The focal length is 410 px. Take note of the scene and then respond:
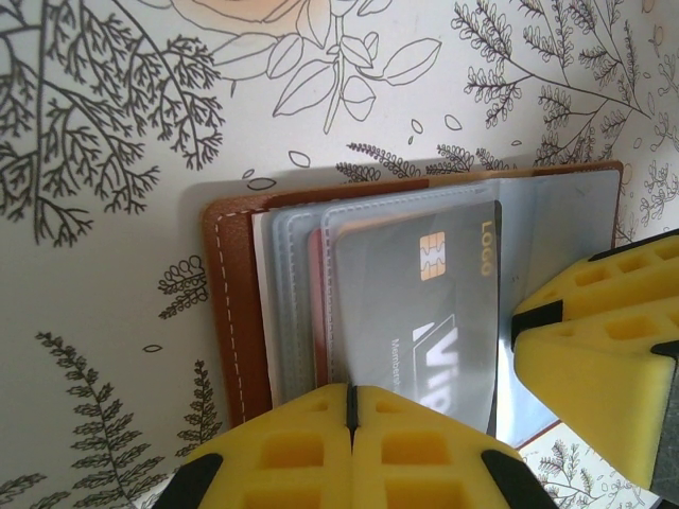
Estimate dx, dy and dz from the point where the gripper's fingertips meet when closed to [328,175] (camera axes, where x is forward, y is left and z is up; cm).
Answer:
(0.1, 0.5, 5.3)

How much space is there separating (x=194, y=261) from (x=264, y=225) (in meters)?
0.016

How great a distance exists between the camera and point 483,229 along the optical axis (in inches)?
4.44

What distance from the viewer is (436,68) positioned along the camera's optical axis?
0.106 metres

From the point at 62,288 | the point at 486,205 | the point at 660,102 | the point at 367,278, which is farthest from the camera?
the point at 660,102

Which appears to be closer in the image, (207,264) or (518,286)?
(207,264)

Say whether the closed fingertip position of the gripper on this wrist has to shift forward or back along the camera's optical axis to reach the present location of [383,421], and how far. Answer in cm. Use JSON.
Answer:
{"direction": "back", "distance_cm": 2.1}

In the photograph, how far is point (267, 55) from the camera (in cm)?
8.2

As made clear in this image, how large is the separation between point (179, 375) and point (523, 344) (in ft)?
0.295

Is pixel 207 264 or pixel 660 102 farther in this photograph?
pixel 660 102

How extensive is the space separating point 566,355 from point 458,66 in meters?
0.080

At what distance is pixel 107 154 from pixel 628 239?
0.672ft

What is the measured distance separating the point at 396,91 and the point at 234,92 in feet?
0.133

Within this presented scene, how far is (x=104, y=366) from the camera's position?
0.077m

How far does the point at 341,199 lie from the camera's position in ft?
0.308

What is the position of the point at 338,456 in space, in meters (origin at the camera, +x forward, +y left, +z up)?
(0.062, 0.001, -0.031)

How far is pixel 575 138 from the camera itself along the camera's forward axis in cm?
14.6

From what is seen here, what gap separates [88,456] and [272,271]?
1.95 inches

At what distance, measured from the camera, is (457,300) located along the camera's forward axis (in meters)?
0.111

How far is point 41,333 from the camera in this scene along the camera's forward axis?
70 millimetres

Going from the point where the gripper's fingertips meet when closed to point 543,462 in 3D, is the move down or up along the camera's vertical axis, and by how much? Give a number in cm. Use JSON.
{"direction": "down", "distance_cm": 5.8}

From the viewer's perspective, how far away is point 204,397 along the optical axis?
0.089m

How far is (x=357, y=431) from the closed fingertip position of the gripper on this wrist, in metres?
0.024

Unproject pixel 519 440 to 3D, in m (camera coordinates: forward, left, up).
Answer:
(0.146, -0.063, -0.066)

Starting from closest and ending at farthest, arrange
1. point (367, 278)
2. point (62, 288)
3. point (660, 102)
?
point (62, 288) < point (367, 278) < point (660, 102)

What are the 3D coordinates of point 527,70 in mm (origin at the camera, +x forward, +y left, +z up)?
(125, -56, 56)

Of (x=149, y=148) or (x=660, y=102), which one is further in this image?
(x=660, y=102)
